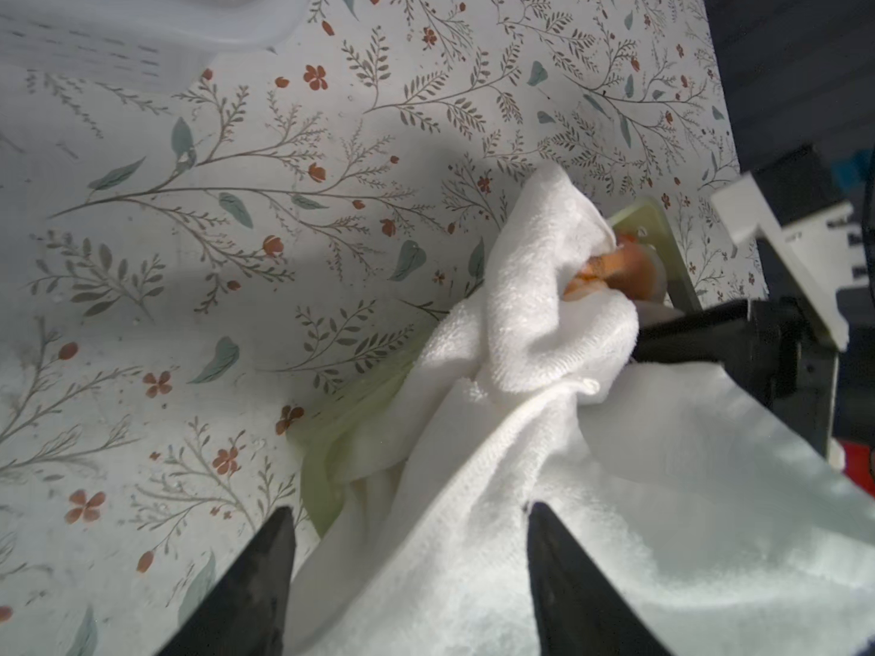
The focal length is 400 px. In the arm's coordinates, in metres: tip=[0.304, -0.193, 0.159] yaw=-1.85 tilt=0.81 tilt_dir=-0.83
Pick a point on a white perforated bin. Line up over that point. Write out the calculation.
White perforated bin: at (29, 6)
Going straight down, the gripper lands at: (276, 449)
Gap right in the picture ~ -0.093 m
Gap up in the picture ~ 0.126 m
Picture right, in the arm's axes = (cos(yaw), sin(yaw)) = (cos(-1.85), sin(-1.85)) = (-0.276, -0.961)
Picture up, in the arm's axes = (-sin(yaw), cos(yaw)) = (0.961, -0.276)
Move = gap right * picture right + gap up * picture up = -0.093 * (-0.276, -0.961) + 0.126 * (0.961, -0.276) = (0.147, 0.055) m
Target = tip + move = (0.304, -0.193) + (0.147, 0.055) = (0.451, -0.138) m
Length of the move = sqrt(0.147**2 + 0.055**2) = 0.157 m
Already lined up (within 0.02 m)? 0.157 >= 0.02, so no
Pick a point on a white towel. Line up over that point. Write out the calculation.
White towel: at (746, 549)
Going straight down, the gripper lands at: (276, 449)
Gap right in the picture ~ 0.121 m
Gap up in the picture ~ -0.020 m
Picture right, in the arm's axes = (cos(yaw), sin(yaw)) = (cos(-1.85), sin(-1.85)) = (-0.276, -0.961)
Picture up, in the arm's axes = (-sin(yaw), cos(yaw)) = (0.961, -0.276)
Move = gap right * picture right + gap up * picture up = 0.121 * (-0.276, -0.961) + (-0.020) * (0.961, -0.276) = (-0.053, -0.111) m
Target = tip + move = (0.304, -0.193) + (-0.053, -0.111) = (0.251, -0.304) m
Length of the move = sqrt((-0.053)**2 + (-0.111)**2) = 0.123 m
Already lined up (within 0.02 m)? 0.123 >= 0.02, so no
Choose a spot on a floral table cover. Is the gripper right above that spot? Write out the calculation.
Floral table cover: at (124, 268)
Going straight down, the gripper lands at: (276, 449)
Gap right in the picture ~ -0.077 m
Gap up in the picture ~ 0.085 m
Picture right, in the arm's axes = (cos(yaw), sin(yaw)) = (cos(-1.85), sin(-1.85)) = (-0.276, -0.961)
Picture up, in the arm's axes = (-sin(yaw), cos(yaw)) = (0.961, -0.276)
Move = gap right * picture right + gap up * picture up = -0.077 * (-0.276, -0.961) + 0.085 * (0.961, -0.276) = (0.103, 0.051) m
Target = tip + move = (0.304, -0.193) + (0.103, 0.051) = (0.407, -0.142) m
Length of the move = sqrt(0.103**2 + 0.051**2) = 0.115 m
Lined up (within 0.02 m)? 0.115 >= 0.02, so no
